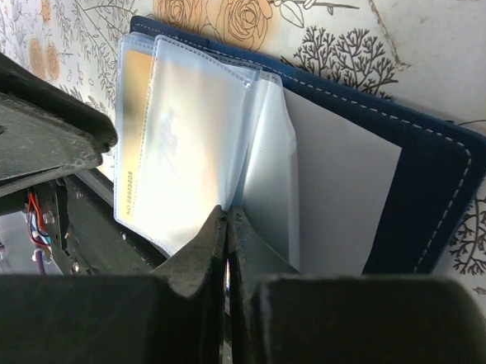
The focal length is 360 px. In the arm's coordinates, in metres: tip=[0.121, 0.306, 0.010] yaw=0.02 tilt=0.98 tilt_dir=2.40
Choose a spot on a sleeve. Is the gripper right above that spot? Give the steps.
Sleeve: at (195, 149)
Where the gripper would land: (237, 210)
Offset right in the picture: about -0.011 m
Offset up in the picture: about 0.026 m
Picture right, in the arm's axes = (cos(yaw), sin(yaw)) = (cos(0.02), sin(0.02)) = (1.000, 0.020)
Picture up, in the arm's axes = (-sin(yaw), cos(yaw)) = (-0.020, 1.000)
Move = offset right * picture right + offset up * picture up = -0.011 * (1.000, 0.020) + 0.026 * (-0.020, 1.000) = (-0.012, 0.026) m
New position = tip + move = (0.121, 0.306) + (-0.012, 0.026) = (0.109, 0.332) m
Length of the move = sqrt((-0.012)^2 + 0.026^2) = 0.029 m
Lined up (within 0.02 m)? 0.029 >= 0.02, so no
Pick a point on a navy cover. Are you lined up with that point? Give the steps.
Navy cover: at (438, 191)
Where the gripper would land: (237, 210)
Offset right in the picture: about 0.076 m
Offset up in the picture: about 0.026 m
Picture right, in the arm's axes = (cos(yaw), sin(yaw)) = (cos(0.02), sin(0.02)) = (1.000, 0.020)
Picture up, in the arm's axes = (-sin(yaw), cos(yaw)) = (-0.020, 1.000)
Move = offset right * picture right + offset up * picture up = 0.076 * (1.000, 0.020) + 0.026 * (-0.020, 1.000) = (0.075, 0.028) m
New position = tip + move = (0.121, 0.306) + (0.075, 0.028) = (0.196, 0.334) m
Length of the move = sqrt(0.075^2 + 0.028^2) = 0.080 m
Lined up (within 0.02 m)? 0.080 >= 0.02, so no
